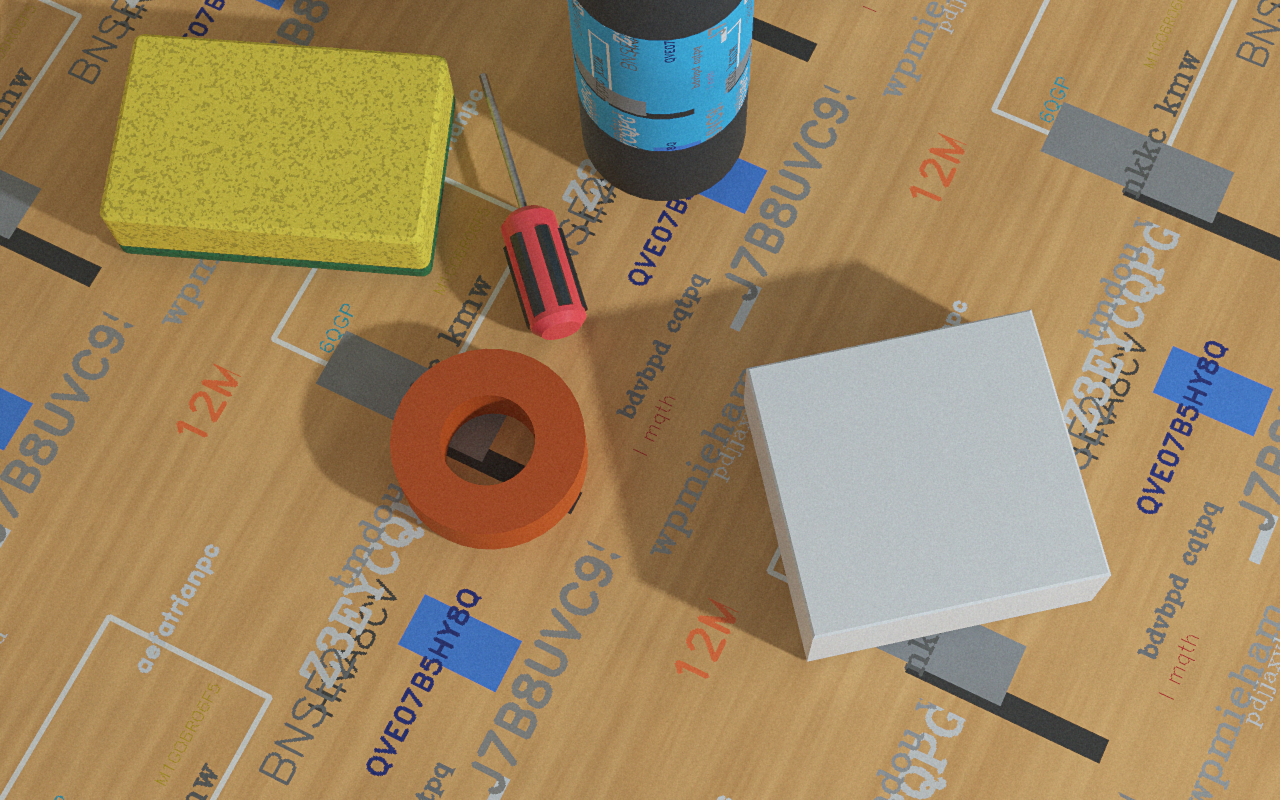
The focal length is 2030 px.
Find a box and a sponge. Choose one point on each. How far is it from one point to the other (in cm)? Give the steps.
Box: pixel (922, 485), depth: about 65.7 cm
Sponge: pixel (280, 155), depth: about 70.7 cm
Offset in the image plane: about 24.4 cm
Depth offset = 70.7 - 65.7 = 5.0 cm
Total distance = sqrt(offset in the image plane^2 + depth offset^2) = sqrt(24.4^2 + 5.0^2) = 24.9 cm
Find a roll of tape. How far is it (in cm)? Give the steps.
Position in the image: (465, 400)
Opposite edges: (462, 353), (517, 544)
Size in the image = sqrt((517 - 462)^2 + (544 - 353)^2) = 199 px
Physical size: about 6.8 cm
Distance = focal length * physical size / size in the image = 2030 * 6.8 / 199 = 69.4 cm
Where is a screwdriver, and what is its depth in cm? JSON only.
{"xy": [538, 255], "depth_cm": 70.3}
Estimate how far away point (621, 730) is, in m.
0.668
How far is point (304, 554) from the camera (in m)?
0.690
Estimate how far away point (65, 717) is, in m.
0.673
